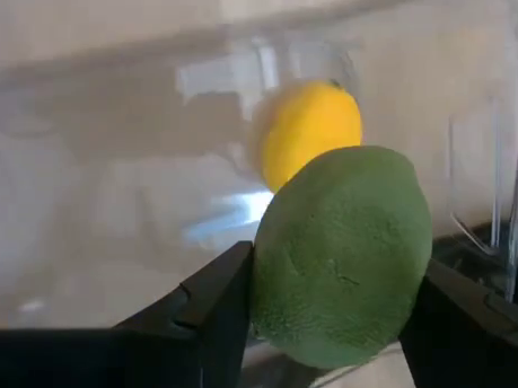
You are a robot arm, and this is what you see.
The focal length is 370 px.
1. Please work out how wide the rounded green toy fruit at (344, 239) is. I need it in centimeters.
Best guess: 4.0 cm.
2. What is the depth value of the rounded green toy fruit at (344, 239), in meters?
Roughly 0.078 m.
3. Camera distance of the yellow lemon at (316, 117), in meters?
0.183 m from the camera.
